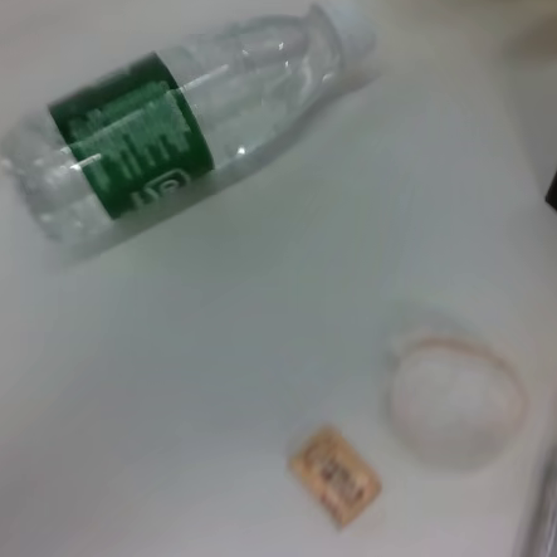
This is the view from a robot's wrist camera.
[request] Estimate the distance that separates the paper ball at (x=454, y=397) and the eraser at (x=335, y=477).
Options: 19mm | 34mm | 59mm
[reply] 59mm
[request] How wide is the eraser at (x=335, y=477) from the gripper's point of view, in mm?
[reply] 24mm
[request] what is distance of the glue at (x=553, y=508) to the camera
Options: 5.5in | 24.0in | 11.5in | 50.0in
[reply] 11.5in
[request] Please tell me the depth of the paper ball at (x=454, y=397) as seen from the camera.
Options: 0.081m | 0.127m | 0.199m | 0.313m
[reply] 0.313m
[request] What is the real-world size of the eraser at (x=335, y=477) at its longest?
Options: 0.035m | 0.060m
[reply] 0.035m
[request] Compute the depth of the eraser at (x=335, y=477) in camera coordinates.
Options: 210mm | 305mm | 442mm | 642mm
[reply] 305mm
